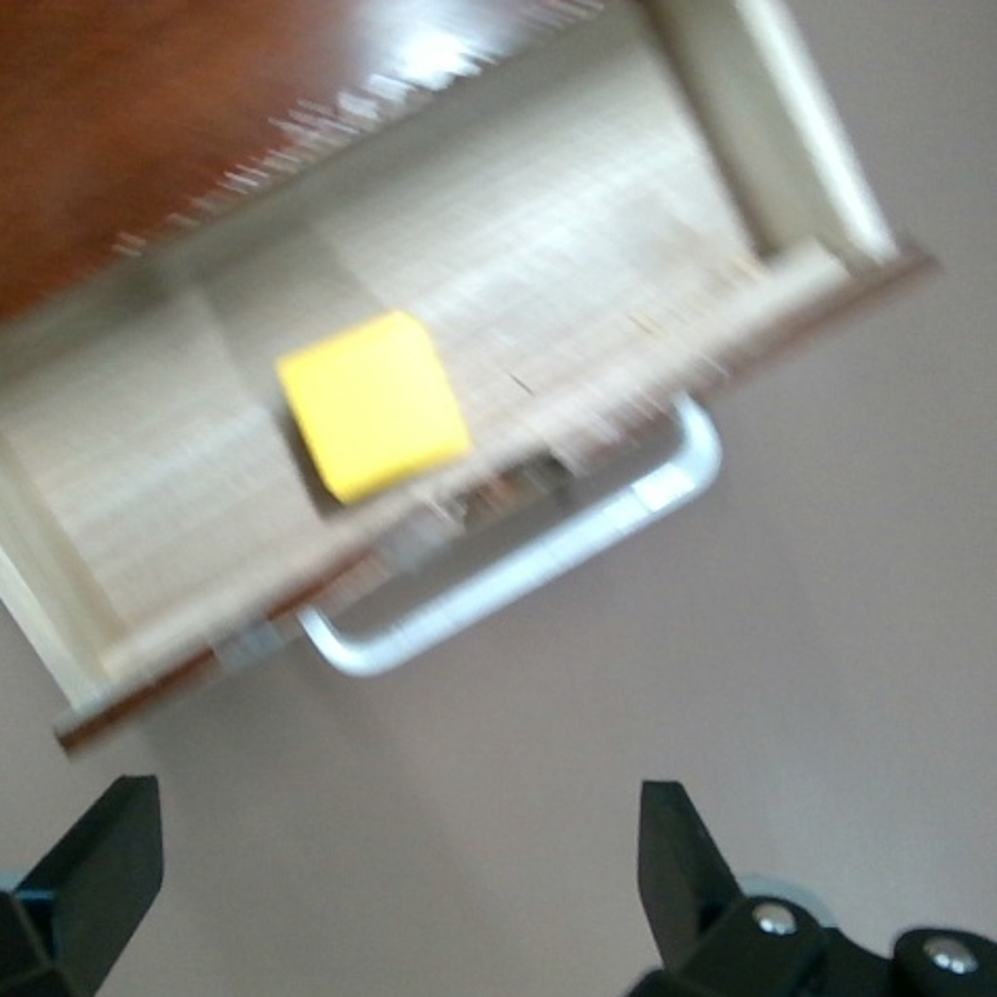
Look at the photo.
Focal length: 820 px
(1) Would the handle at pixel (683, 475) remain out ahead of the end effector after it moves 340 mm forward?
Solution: no
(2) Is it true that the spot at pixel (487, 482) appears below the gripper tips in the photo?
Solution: no
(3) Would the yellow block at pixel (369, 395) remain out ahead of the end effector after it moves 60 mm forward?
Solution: yes
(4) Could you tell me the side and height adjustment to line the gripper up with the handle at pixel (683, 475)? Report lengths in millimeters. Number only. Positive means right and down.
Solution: [+94, -54]
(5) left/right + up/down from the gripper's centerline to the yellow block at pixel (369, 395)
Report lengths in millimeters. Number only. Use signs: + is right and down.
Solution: [-19, -83]
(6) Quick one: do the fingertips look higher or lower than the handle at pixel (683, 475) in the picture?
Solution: lower
